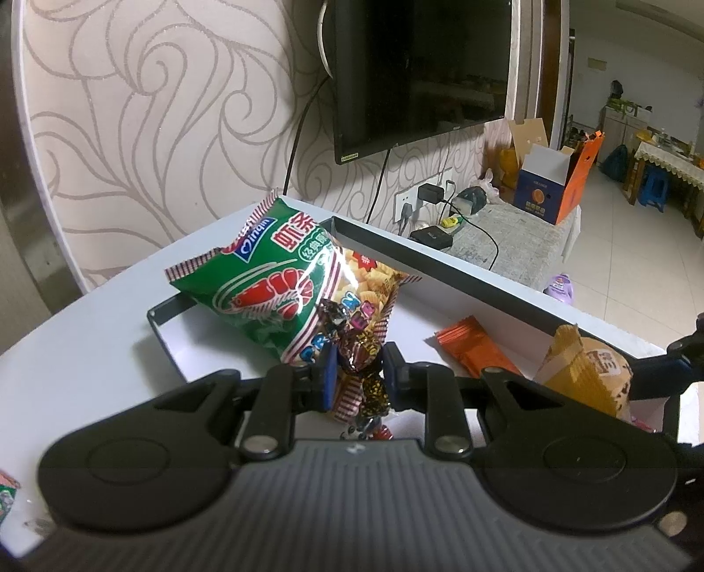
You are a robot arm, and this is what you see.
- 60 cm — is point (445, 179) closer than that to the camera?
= No
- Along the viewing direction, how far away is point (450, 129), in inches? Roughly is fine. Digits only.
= 31
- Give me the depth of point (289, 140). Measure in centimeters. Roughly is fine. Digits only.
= 54
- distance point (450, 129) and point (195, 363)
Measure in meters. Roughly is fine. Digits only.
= 0.83
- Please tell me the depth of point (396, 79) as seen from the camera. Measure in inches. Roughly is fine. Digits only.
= 22
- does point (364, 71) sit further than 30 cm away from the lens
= Yes
